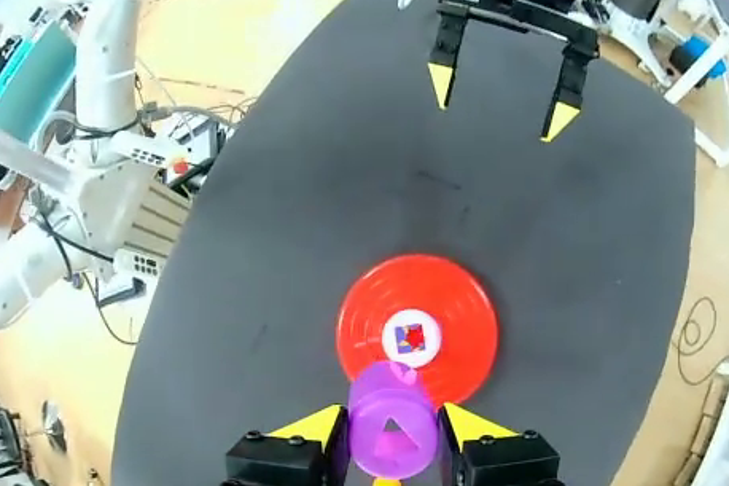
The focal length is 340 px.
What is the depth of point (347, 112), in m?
0.392
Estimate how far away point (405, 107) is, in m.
0.388
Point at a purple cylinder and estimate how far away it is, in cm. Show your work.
Location: (411, 445)
Opposite edges: (350, 420), (435, 420)
Size in the image = 435 - 350 = 85 px
True size ≈ 2.8 cm
Distance from the camera = focal length * true size / size in the image = 340 * 2.8 / 85 = 11.2 cm
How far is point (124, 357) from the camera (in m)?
0.958
